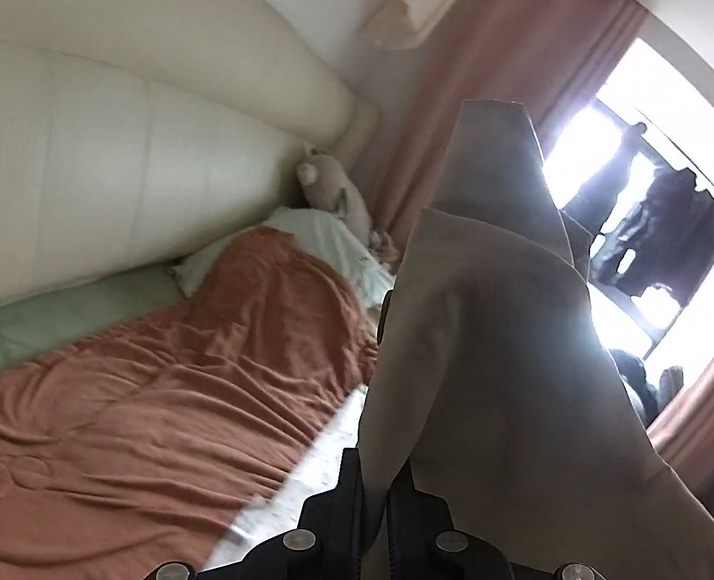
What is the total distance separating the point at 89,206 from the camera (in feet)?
1.659

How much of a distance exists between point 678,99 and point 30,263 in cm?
259.9

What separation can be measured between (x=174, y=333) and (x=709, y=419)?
7.094 ft

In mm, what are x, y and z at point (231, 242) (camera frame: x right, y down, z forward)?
(-294, -118, 933)

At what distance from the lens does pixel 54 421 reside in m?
0.371

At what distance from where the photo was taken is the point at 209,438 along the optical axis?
527 mm

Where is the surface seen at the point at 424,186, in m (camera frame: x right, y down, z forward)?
(0.271, -0.430, 1.626)

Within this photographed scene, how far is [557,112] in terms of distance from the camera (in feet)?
4.626

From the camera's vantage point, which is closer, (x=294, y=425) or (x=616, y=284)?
(x=294, y=425)

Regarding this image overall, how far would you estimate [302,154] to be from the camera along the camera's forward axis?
1.232 m

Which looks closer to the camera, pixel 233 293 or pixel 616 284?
pixel 233 293

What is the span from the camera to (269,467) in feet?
1.771

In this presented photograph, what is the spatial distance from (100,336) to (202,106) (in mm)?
461

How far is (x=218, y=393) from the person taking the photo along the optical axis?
0.614 metres

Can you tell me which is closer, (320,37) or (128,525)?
(128,525)

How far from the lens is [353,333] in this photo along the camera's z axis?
0.961m

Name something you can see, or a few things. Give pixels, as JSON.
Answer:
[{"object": "beige garment", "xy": [503, 357]}]

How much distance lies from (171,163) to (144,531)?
595mm
